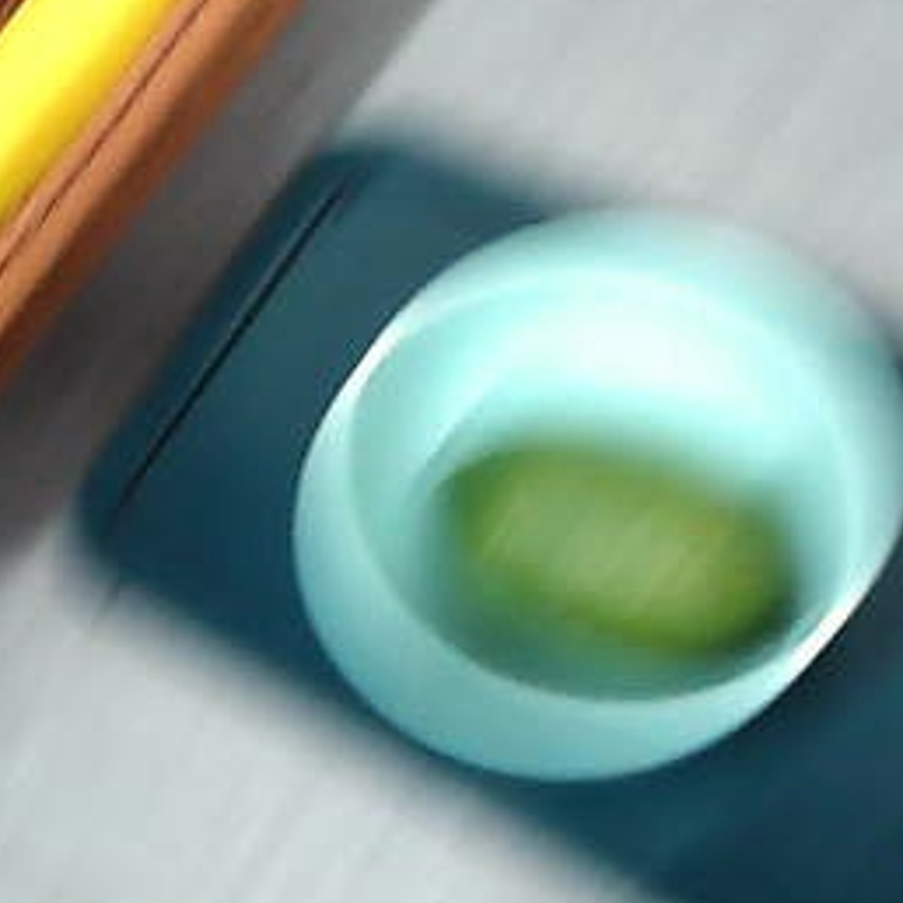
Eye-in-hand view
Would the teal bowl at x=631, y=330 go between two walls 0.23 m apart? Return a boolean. true
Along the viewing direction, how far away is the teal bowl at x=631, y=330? Its depth is about 362 mm.
